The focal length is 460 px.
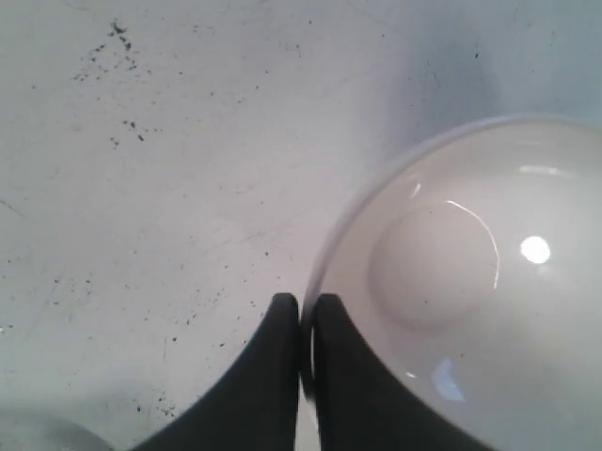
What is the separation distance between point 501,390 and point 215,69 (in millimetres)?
139

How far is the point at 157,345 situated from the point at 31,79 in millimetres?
84

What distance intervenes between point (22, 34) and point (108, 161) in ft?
0.119

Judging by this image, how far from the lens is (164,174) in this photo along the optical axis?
138mm

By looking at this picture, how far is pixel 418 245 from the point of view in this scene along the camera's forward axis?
0.165 m

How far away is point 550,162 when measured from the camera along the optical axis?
144mm

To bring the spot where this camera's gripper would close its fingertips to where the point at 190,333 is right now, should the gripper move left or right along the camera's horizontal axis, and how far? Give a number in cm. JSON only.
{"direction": "left", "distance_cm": 3.7}

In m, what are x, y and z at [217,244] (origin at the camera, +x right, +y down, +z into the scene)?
(-0.027, 0.013, 0.151)

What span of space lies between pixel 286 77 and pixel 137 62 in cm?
4.7

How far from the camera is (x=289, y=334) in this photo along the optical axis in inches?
3.70

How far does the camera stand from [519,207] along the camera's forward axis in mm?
156

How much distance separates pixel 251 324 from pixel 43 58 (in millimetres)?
103

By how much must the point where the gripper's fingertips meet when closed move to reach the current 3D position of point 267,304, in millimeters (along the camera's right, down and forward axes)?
(-13, 4, 46)

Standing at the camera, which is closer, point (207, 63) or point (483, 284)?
point (207, 63)

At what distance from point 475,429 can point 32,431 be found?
13.4 centimetres

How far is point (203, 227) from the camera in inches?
5.81

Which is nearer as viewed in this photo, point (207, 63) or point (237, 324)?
point (207, 63)

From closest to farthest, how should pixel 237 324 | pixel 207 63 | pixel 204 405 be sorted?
1. pixel 204 405
2. pixel 207 63
3. pixel 237 324

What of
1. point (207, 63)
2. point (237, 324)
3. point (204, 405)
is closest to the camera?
point (204, 405)

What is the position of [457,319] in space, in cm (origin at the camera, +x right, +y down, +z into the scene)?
(5.7, 4.2, 16.7)

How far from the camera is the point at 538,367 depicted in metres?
0.155

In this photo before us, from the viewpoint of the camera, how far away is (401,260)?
0.165 meters

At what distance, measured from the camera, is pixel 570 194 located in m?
0.148

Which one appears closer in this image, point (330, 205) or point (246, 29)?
point (246, 29)

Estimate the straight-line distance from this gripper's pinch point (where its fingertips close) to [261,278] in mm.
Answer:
46

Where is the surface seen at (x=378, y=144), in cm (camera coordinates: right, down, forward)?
(3.0, -2.3, 17.9)

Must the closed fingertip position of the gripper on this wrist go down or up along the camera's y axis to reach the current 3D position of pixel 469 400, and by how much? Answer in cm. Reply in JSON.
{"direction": "down", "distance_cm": 3.3}
